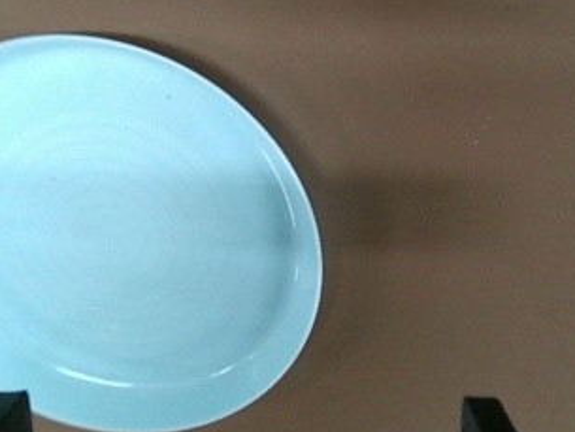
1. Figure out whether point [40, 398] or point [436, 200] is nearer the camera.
point [436, 200]
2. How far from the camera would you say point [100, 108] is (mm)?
285 millimeters
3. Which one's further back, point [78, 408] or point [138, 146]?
point [78, 408]
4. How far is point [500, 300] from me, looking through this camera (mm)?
304 millimeters
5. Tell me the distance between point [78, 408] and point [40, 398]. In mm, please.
18 millimeters
